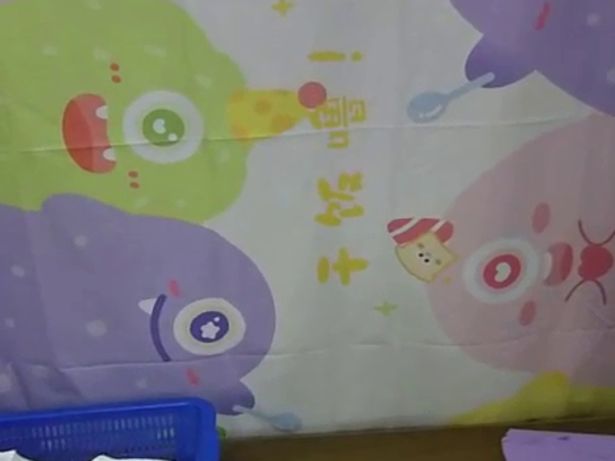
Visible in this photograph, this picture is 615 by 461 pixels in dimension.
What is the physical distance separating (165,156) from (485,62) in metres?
0.340

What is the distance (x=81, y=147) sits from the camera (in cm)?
66.4

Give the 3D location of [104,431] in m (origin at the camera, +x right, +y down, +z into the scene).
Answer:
(-0.232, 0.254, 0.746)

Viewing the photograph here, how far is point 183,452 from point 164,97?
16.55 inches

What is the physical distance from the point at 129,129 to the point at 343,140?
21.9 centimetres

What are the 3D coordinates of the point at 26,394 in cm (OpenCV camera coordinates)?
(-33.8, 21.9, 78.8)

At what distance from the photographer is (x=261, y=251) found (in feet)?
2.423

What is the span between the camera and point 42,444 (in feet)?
2.459

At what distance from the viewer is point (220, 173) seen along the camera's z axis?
69.4 centimetres

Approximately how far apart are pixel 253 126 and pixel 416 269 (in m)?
0.258

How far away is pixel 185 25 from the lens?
2.084 ft

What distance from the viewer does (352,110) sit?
2.270ft

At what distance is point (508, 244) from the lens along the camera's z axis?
75.5 cm

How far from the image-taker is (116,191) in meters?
0.688

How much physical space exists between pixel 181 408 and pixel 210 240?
21.2 centimetres

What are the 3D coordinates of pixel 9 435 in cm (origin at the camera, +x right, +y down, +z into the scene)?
(-34.0, 25.8, 74.3)

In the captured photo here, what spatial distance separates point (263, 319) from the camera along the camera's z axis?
0.772 metres

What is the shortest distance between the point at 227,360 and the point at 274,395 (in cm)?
8.1
